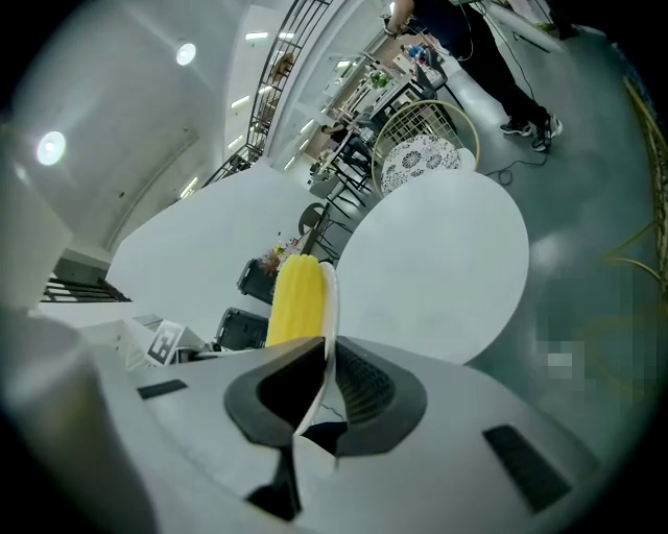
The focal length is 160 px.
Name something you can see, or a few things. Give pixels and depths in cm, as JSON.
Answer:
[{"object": "table", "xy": [433, 274], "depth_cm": 26.7}, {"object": "corn", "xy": [296, 298], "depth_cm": 13.1}]

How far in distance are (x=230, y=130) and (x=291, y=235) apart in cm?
438.1

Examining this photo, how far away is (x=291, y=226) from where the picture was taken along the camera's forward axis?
312.7cm

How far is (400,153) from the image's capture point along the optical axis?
2.300 ft

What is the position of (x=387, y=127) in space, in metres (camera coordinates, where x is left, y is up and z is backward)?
(-0.290, 0.726, -0.669)

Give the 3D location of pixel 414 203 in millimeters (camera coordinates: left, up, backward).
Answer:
(-216, 157, -379)

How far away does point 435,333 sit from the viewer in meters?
0.214

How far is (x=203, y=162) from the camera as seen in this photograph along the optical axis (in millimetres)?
3814

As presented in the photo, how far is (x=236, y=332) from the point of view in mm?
1871

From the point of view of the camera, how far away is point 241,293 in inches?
93.36

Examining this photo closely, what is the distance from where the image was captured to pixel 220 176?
395.2cm

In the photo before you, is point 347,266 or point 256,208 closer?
point 347,266

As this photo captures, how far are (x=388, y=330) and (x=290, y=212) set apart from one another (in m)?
3.330

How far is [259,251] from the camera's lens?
269.2cm

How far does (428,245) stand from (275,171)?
412.5 centimetres

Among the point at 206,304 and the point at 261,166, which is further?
the point at 261,166

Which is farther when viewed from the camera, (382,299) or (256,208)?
(256,208)

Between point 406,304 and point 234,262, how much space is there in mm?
2831
